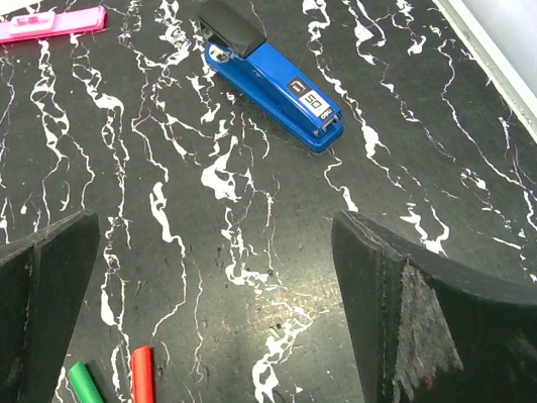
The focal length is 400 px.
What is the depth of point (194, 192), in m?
0.32
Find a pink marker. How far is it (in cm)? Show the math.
Position in the image: (32, 26)
Opposite edges: (32, 14), (35, 39)
Apparent span = sqrt((35 - 32)^2 + (39 - 14)^2) = 25 px
True span: about 2.6 cm
Distance from the camera = focal length * true span / apparent span = 400 * 2.6 / 25 = 41.6 cm
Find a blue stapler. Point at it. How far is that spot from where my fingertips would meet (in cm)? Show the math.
Where the fingertips would meet: at (214, 217), depth: about 14.9 cm
Blue stapler: at (270, 92), depth: about 31.7 cm
Forward = object depth - fingertip depth = 31.7 - 14.9 = 16.8 cm
Right of the fingertips: about 3.5 cm
Down from the fingertips: about -8.1 cm
Distance = sqrt(forward^2 + right^2 + down^2) = sqrt(16.8^2 + 3.5^2 + (-8.1)^2) = 19.0 cm
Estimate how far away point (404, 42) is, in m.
0.35
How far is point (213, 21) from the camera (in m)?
0.32
